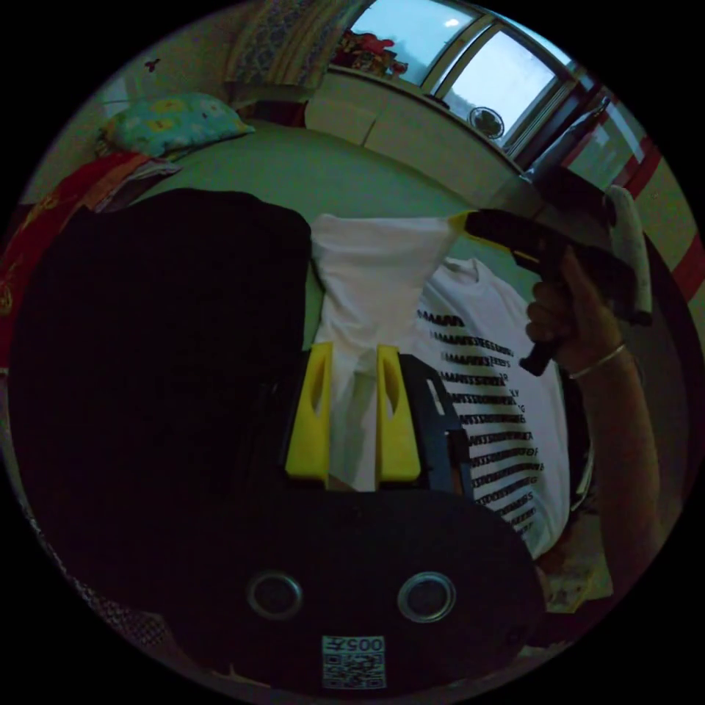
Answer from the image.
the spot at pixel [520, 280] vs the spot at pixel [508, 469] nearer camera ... The spot at pixel [508, 469].
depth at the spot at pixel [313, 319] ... 253 mm.
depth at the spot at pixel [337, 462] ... 207 mm.
